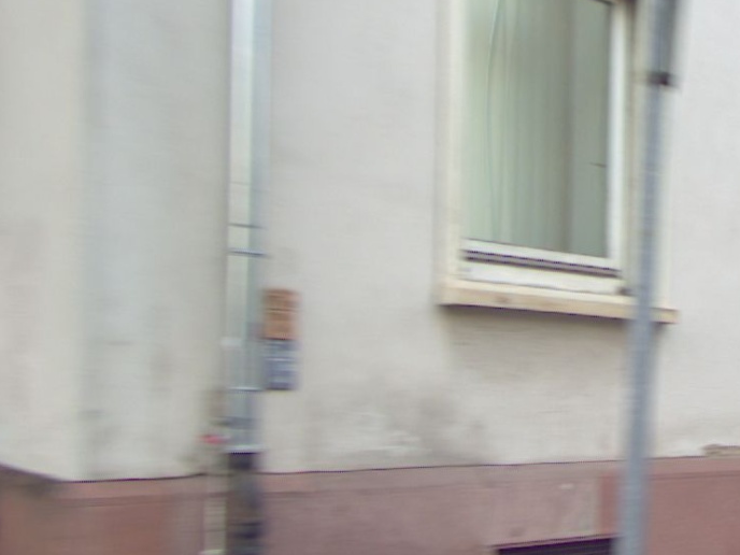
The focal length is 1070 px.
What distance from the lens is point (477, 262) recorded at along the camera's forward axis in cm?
538

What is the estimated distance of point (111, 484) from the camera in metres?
4.19

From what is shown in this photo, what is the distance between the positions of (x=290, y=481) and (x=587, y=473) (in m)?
1.61

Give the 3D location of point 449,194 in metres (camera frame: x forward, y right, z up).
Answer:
(6.13, 0.46, 0.45)

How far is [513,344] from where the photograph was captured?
5.17 metres

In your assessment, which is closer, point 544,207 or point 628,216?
point 628,216

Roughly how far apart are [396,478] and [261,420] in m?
0.66

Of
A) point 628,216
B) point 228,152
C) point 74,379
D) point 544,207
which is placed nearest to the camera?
point 74,379

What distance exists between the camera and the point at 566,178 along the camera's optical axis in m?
6.58

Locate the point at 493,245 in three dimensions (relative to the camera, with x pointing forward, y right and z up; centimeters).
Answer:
(546, 63, 16)

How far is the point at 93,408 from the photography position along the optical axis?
4237 mm

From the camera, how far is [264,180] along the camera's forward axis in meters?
4.58

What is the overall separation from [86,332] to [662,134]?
2.27 metres

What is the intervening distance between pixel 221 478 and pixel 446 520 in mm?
1088

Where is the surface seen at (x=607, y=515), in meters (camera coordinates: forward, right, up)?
(5.37, 1.22, -1.18)

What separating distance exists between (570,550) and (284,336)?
1.93m

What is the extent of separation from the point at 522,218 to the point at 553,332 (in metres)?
1.16

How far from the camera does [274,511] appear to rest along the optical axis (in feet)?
14.6

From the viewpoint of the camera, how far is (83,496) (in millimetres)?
4109

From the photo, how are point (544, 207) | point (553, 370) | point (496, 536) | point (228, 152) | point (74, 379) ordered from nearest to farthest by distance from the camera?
point (74, 379), point (228, 152), point (496, 536), point (553, 370), point (544, 207)

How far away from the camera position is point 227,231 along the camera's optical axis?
455 centimetres

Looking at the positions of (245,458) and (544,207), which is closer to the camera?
(245,458)

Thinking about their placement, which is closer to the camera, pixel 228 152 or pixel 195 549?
pixel 195 549
